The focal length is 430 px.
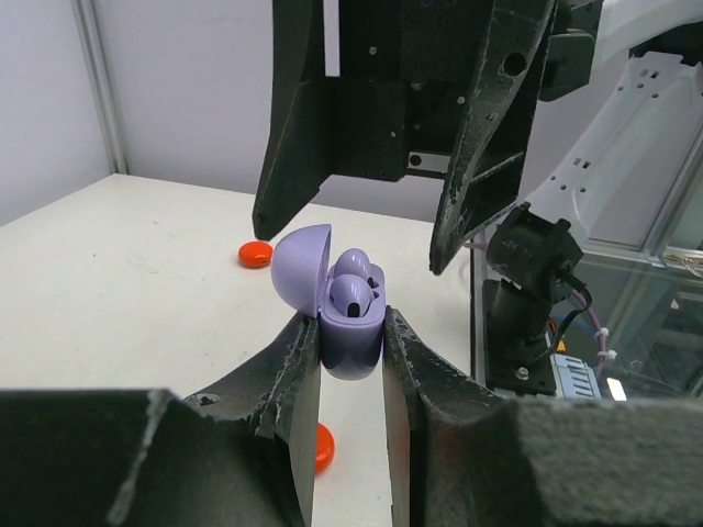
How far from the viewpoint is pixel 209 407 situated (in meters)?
0.07

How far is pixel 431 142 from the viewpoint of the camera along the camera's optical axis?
0.22m

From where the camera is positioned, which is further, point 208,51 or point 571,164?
point 208,51

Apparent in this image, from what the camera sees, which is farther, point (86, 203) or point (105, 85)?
point (105, 85)

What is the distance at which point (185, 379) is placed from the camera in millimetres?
419

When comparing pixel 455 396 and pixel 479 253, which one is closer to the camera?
pixel 455 396

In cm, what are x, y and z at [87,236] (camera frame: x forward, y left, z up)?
(63.8, 39.6, 4.7)

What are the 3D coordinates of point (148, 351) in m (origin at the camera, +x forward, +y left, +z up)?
(0.447, 0.212, -0.088)

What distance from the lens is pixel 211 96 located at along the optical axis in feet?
2.56

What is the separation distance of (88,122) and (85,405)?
949 mm

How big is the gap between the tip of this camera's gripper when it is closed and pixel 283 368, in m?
0.06

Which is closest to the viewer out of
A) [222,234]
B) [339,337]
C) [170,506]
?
[170,506]

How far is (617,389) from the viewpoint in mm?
458

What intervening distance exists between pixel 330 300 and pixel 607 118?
413mm

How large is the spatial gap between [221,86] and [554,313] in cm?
66.2

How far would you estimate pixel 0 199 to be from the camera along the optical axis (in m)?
0.66

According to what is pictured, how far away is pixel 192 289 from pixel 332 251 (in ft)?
0.68

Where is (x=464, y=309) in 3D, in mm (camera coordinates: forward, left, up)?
(551, -143, -53)

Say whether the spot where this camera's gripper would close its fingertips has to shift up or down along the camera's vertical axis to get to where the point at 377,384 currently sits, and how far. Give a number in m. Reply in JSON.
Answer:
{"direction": "down", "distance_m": 0.099}

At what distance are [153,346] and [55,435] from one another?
1.532ft

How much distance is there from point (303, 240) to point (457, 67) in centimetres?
11.2

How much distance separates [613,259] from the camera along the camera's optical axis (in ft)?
2.31

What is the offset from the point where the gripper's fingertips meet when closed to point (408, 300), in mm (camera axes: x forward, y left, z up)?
(408, -72, -24)

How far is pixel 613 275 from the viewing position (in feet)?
2.35

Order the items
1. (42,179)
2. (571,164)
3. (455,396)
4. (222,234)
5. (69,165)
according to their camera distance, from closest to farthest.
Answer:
(455,396) < (571,164) < (222,234) < (42,179) < (69,165)

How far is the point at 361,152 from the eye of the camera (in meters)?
0.22

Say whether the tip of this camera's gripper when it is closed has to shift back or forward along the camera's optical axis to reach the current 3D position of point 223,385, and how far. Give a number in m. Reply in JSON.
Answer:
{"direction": "back", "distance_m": 0.067}
